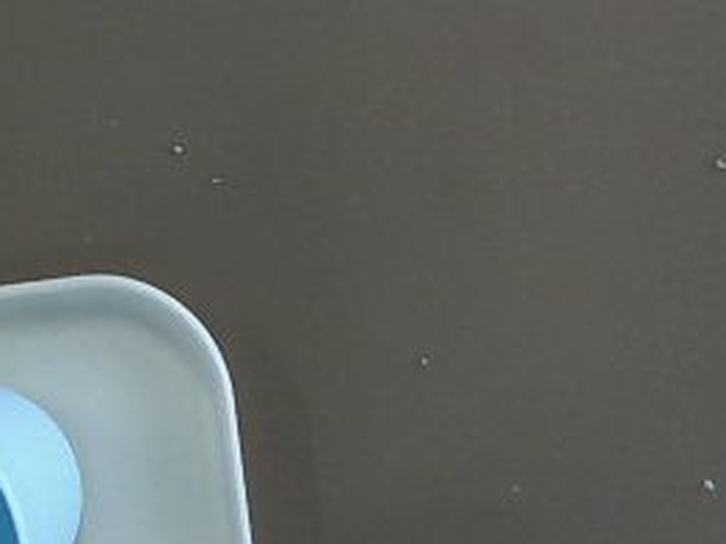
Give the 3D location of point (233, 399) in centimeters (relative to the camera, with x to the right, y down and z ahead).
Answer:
(-3.3, 3.3, 33.0)

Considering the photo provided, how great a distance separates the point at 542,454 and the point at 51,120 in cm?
15.2

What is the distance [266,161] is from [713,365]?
0.120 meters

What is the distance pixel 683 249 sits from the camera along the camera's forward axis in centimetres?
32.5

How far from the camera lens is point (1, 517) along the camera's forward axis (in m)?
0.328

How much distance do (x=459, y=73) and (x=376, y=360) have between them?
2.98 inches

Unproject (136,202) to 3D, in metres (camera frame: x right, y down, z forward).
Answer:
(-0.059, -0.018, 0.330)

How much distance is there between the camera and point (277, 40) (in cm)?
32.8

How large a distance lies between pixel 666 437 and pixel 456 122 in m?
0.092

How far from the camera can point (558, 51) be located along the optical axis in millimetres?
325

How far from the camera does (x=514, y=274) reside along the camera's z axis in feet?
1.072

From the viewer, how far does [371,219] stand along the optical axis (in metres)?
0.328

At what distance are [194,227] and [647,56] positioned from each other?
12.1 cm

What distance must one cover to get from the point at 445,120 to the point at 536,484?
0.306ft

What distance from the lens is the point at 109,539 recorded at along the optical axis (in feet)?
1.081

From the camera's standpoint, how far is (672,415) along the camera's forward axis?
12.85 inches

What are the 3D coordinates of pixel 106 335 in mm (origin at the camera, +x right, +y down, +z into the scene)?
(-66, 17, 328)

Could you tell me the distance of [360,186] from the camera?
328mm
